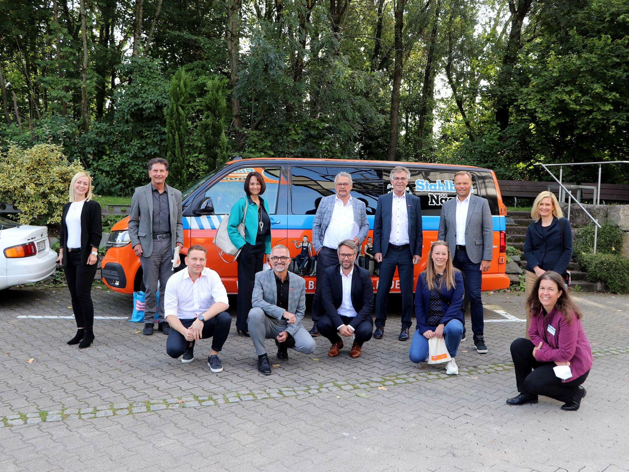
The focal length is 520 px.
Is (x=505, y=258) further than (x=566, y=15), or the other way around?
(x=566, y=15)

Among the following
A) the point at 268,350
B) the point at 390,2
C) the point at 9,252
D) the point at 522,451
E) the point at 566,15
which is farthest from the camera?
the point at 390,2

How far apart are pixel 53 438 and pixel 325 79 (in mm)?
12864

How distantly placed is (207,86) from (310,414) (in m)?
12.0

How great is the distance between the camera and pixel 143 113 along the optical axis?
1659 cm

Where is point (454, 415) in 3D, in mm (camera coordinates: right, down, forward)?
(1092, 1398, 4026)

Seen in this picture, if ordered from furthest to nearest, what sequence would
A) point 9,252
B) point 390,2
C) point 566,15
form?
point 390,2
point 566,15
point 9,252

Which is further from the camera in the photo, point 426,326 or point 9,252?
point 9,252

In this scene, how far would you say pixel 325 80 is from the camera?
48.8ft

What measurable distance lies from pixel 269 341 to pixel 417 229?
7.11 feet

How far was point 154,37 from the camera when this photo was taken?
20.4m

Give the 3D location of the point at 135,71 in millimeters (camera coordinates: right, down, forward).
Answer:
(-5716, -5258, 16787)

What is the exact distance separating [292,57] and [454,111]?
44.9 feet

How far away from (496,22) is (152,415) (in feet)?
74.3

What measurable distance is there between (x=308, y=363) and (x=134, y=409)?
1.83m

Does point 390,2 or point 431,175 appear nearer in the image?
point 431,175

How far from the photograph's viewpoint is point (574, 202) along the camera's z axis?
11.7 metres

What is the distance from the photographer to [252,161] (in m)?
7.01

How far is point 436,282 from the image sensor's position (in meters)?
5.14

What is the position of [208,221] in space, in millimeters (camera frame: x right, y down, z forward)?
(-1378, -188, 6837)

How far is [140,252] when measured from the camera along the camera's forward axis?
234 inches

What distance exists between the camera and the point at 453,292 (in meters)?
5.11

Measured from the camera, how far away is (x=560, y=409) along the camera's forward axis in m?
4.19
